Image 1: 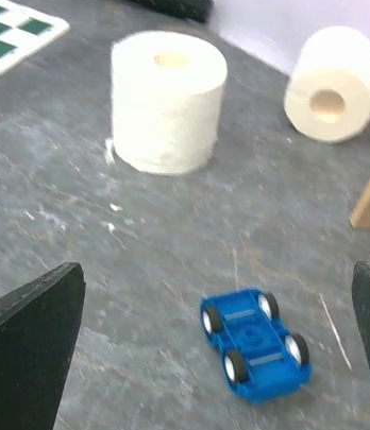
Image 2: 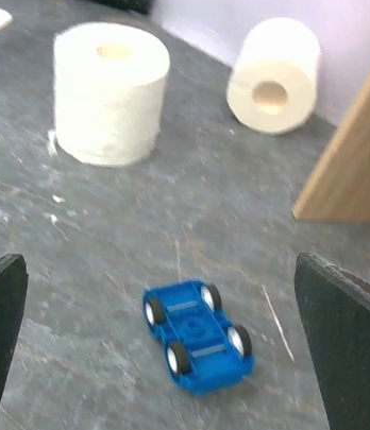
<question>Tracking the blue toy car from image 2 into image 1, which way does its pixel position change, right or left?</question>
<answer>right</answer>
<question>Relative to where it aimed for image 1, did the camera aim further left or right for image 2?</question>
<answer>right</answer>
